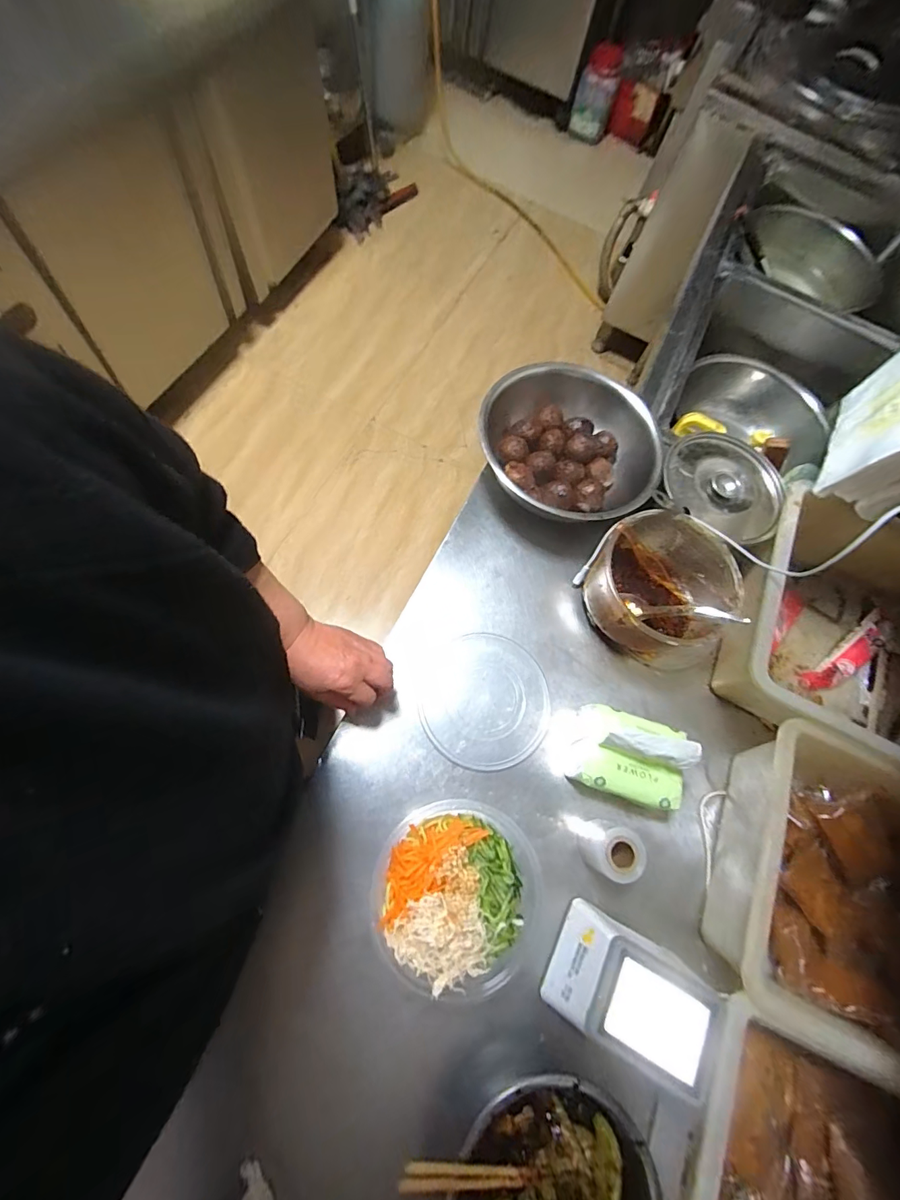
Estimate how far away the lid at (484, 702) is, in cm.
58.1
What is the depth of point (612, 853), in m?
0.485
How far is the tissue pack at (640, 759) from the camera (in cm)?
52.3
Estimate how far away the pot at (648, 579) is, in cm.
61.0
